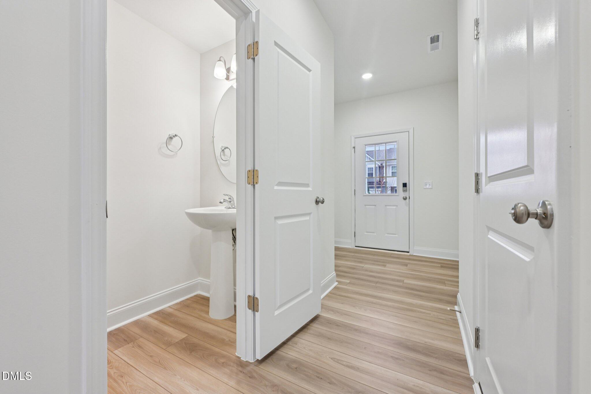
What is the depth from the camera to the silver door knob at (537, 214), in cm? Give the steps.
Edge pixels: (511, 208), (553, 216)
True size across the view ≈ 9.9 cm
Size in the image = √((553 - 511)² + (216 - 208)²) = 43 px
Focal length ≈ 230 px
Distance from the camera = focal length × true size / size in the image = 230 × 9.9 / 43 = 53.0 cm
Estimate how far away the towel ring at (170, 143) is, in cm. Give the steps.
Edge pixels: (174, 133), (174, 152)
True size across the view ≈ 17.3 cm
Size in the image = 152 - 133 = 19 px
Distance from the camera = focal length × true size / size in the image = 230 × 17.3 / 19 = 209.4 cm
